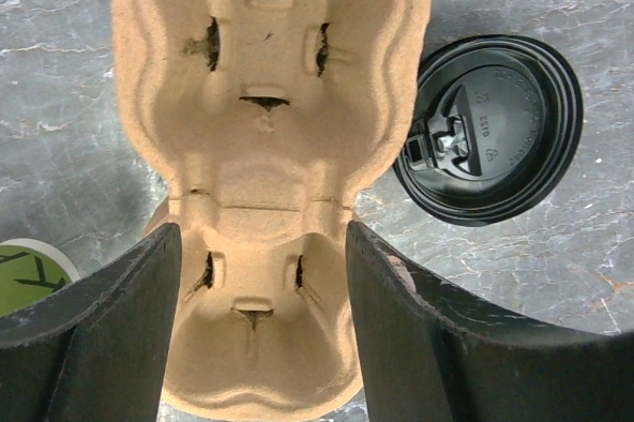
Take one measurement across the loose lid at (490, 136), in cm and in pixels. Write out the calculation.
Physical span ≈ 9.3 cm
Edges: (466, 225), (519, 36)
Span in the image = √((519 − 466)² + (225 − 36)²) = 196 px
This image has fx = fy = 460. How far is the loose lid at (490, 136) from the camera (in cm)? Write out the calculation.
Depth = focal length × physical span / span in the image = 460 × 9.3 / 196 = 21.8 cm
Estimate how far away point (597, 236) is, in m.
0.271
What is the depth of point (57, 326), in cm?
7.1
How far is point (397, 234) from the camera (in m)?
0.268
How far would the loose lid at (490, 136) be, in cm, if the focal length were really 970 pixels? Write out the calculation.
Depth = focal length × physical span / span in the image = 970 × 9.3 / 196 = 46.0 cm
